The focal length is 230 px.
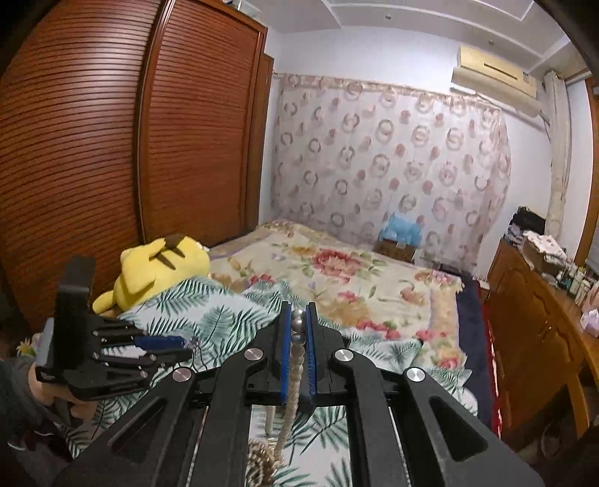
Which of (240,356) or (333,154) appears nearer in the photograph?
(240,356)

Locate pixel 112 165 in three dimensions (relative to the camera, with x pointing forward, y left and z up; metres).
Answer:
(0.630, 0.720, 0.341)

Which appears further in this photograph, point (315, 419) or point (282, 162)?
point (282, 162)

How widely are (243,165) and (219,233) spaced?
1.450ft

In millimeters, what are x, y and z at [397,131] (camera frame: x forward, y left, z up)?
(1658, -856, 1042)

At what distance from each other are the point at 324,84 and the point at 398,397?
7.731ft

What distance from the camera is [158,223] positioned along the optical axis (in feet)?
2.959

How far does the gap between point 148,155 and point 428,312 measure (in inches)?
55.14

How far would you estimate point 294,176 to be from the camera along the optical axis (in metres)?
2.227

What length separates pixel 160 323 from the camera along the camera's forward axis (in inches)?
15.10

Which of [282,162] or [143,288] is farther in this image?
[282,162]

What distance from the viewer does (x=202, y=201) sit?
3.678ft

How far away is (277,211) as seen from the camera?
97.05 inches

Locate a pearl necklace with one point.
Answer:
[296,359]

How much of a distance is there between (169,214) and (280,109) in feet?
5.645

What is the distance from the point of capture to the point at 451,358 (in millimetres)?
653

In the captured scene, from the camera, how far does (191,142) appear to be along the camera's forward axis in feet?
3.025

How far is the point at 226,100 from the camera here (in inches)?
39.01
